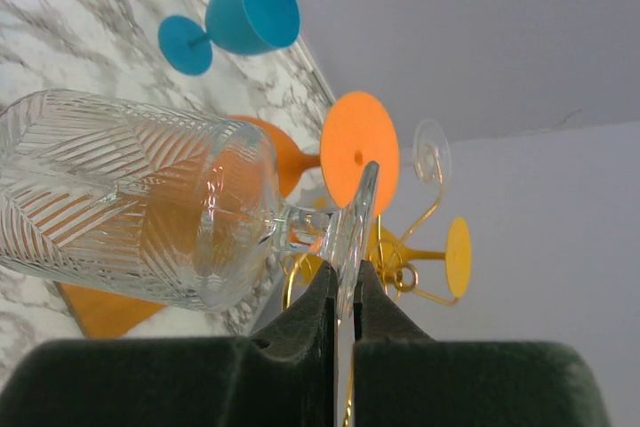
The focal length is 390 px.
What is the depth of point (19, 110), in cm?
11.3
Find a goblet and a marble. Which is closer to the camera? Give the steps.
Goblet: pixel (139, 211), depth ≈ 10.8 cm
Marble: pixel (78, 44), depth ≈ 39.9 cm
Compare the depths: 10.8 < 39.9
Answer: goblet
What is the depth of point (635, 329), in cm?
39.4
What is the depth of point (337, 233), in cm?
13.4
